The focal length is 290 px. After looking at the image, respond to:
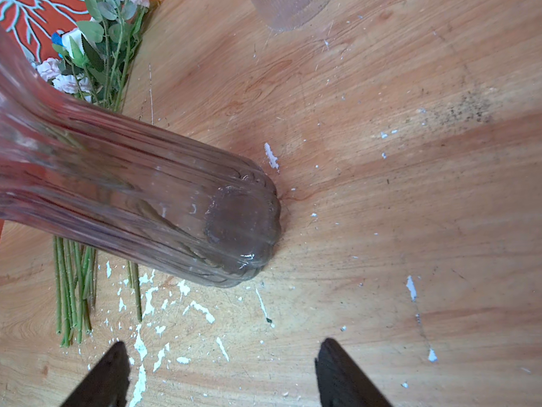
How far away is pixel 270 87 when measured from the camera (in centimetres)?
28.4

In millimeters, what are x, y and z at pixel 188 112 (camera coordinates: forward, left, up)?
(341, 102, 104)

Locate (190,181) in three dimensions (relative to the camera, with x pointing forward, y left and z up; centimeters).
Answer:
(16.9, 4.9, 1.2)

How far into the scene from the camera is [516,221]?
0.579ft

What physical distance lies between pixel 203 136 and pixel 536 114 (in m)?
0.259

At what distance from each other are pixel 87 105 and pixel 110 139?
19 millimetres

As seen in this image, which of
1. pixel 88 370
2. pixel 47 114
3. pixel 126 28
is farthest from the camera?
pixel 126 28

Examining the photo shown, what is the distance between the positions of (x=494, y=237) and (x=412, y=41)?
13.6 cm

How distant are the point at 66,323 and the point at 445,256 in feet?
1.401

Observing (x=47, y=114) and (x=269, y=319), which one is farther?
(x=269, y=319)

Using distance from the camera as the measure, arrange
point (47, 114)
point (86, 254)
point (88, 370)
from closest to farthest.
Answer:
point (47, 114) < point (88, 370) < point (86, 254)

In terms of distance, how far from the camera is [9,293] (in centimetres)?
49.9

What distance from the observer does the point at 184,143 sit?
17.4 cm

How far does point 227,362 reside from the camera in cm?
24.0

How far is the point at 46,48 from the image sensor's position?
60.3 cm

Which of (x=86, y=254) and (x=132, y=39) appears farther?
(x=132, y=39)

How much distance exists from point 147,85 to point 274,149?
10.41 inches

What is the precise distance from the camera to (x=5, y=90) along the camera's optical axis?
0.086 m

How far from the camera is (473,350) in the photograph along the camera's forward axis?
0.173 m

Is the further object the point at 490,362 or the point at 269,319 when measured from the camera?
the point at 269,319

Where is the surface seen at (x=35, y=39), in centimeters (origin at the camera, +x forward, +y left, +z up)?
(57.7, 54.1, 35.4)

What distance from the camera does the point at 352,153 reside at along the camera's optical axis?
0.229 metres

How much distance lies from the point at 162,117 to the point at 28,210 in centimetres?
28.7
